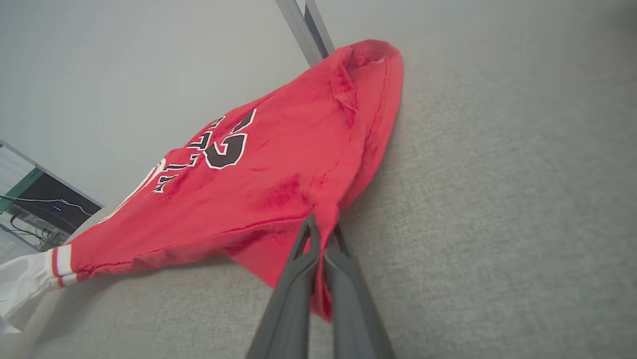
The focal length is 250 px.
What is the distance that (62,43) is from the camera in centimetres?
58.4

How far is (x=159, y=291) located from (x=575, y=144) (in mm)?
281

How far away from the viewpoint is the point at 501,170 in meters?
0.12

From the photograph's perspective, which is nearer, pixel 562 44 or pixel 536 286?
pixel 536 286

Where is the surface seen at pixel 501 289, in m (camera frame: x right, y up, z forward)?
(0.071, -0.036, 0.093)

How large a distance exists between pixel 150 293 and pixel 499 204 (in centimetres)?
24.8

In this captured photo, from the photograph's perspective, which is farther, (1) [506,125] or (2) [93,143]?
(2) [93,143]

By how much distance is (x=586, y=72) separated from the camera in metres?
0.14

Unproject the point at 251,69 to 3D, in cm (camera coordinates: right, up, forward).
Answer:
(-16.4, 31.7, 60.9)

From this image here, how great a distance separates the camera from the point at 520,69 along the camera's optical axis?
164 mm

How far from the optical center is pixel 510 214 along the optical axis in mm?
107

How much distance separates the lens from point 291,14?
528 mm

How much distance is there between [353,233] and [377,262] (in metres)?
0.02

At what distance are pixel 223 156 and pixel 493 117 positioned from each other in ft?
0.73

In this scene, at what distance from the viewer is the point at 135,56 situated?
0.60 meters

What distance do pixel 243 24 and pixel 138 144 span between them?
522mm

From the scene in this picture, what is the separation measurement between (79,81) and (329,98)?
817mm

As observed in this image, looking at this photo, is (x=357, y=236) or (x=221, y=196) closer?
(x=357, y=236)

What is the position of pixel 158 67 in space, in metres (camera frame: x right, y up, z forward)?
(-0.406, 0.330, 0.619)

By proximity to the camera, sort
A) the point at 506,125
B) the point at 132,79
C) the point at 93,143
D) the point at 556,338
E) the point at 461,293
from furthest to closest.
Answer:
the point at 93,143 → the point at 132,79 → the point at 506,125 → the point at 461,293 → the point at 556,338

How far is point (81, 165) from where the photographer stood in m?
0.85

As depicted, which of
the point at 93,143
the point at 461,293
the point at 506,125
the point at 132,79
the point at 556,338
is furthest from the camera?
the point at 93,143

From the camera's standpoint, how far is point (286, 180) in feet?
0.56
